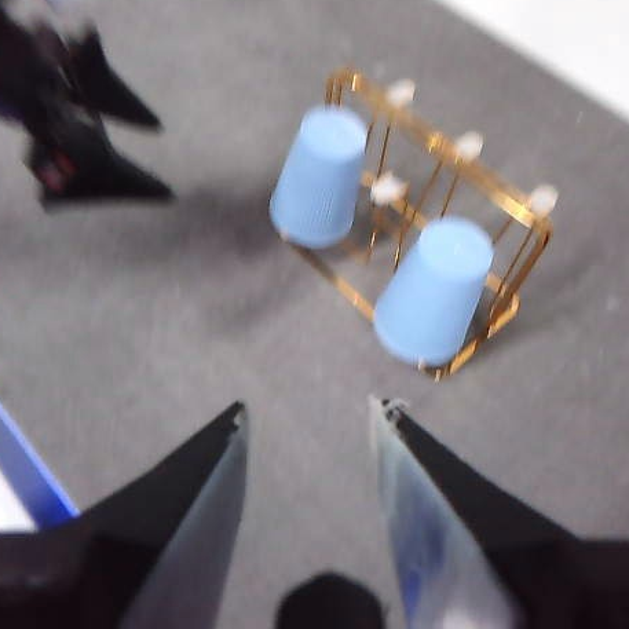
**What's the hand-relative offset to the blue strip? Give it in inches.**
9.9 inches to the left, 8.1 inches down, 12.1 inches forward

**Are the gripper fingertips closer than 30 inches to the blue ribbed cup at (313,205)?**
Yes

